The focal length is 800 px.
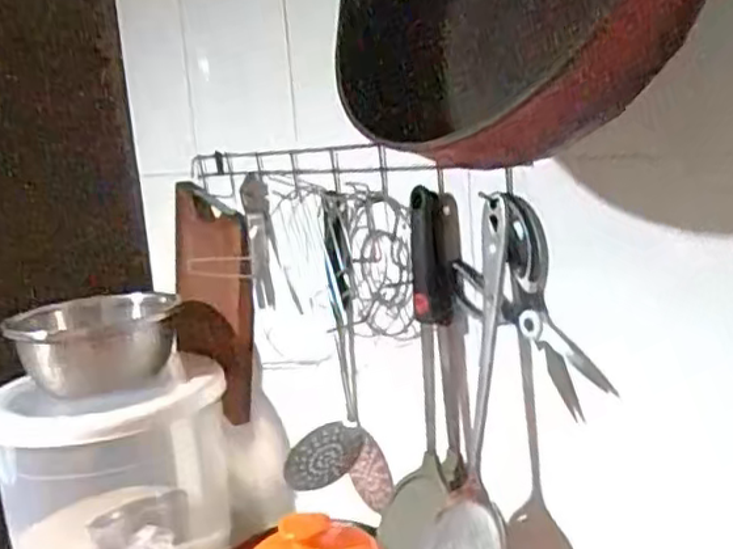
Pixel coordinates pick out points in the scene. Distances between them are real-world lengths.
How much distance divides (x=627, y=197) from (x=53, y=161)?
111.8cm

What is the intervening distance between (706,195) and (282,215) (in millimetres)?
538

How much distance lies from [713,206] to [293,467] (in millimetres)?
530

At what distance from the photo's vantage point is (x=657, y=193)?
2.198 ft

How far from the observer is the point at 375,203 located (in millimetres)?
845

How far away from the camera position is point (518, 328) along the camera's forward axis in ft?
2.260

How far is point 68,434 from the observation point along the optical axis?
979 millimetres

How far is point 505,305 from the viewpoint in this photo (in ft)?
2.317

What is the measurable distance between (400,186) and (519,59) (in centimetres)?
36.7

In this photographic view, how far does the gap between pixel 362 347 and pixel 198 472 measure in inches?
20.00

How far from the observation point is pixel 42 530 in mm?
1202

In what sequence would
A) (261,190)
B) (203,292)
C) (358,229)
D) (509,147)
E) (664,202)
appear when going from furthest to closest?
(203,292), (261,190), (358,229), (664,202), (509,147)

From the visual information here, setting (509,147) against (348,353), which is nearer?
(509,147)

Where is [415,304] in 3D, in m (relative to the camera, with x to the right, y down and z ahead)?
(0.047, 0.029, 0.774)

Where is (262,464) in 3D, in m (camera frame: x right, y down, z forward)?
(-0.159, 0.293, 1.236)

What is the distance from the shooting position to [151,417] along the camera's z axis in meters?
1.003

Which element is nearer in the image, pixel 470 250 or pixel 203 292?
pixel 470 250

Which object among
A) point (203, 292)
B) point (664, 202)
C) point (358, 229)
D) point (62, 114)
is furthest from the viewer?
point (62, 114)

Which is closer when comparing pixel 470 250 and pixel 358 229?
pixel 470 250

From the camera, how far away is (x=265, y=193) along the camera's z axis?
1038mm

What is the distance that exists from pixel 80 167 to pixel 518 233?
39.70 inches

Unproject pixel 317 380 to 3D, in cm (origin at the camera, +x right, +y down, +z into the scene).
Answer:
(-6.8, 15.0, 113.2)

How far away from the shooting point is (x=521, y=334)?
0.686 m
